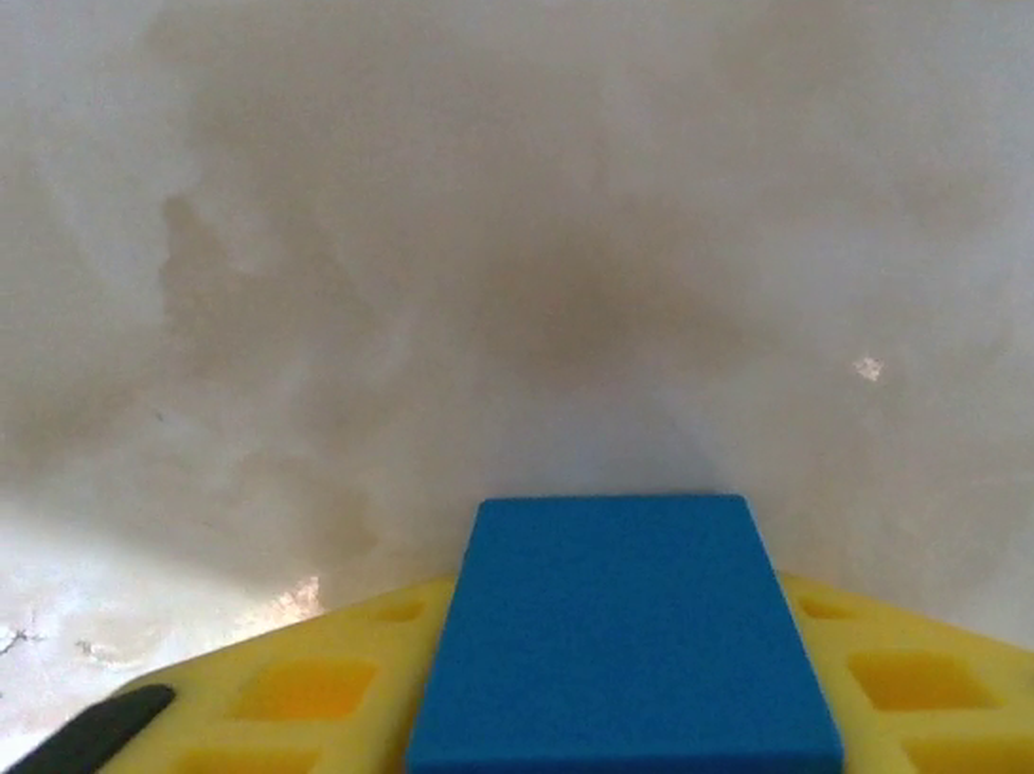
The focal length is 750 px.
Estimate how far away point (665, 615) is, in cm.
6.8
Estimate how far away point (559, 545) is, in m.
0.08
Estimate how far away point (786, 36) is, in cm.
7.8
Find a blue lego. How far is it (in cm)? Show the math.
Pixel: (620, 640)
Edge pixels: (442, 634), (798, 634)
Apparent size = 798 - 442 = 356 px
Actual size ≈ 3.2 cm
Distance = focal length * actual size / apparent size = 750 * 3.2 / 356 = 6.7 cm
